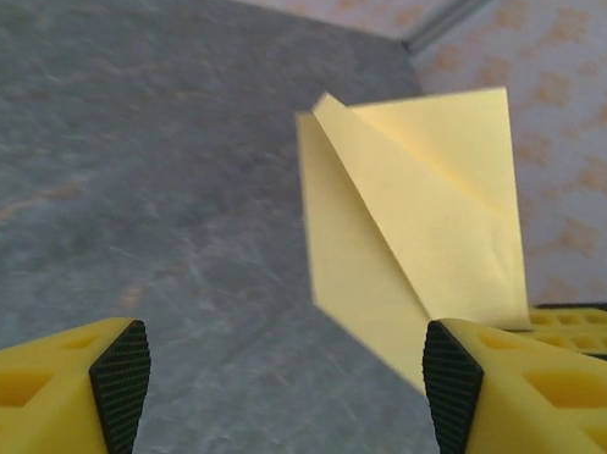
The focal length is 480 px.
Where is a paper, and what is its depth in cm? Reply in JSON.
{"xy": [409, 186], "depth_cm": 19.8}
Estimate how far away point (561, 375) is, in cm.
7.0
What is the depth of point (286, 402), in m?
0.414
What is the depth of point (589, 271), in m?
0.675
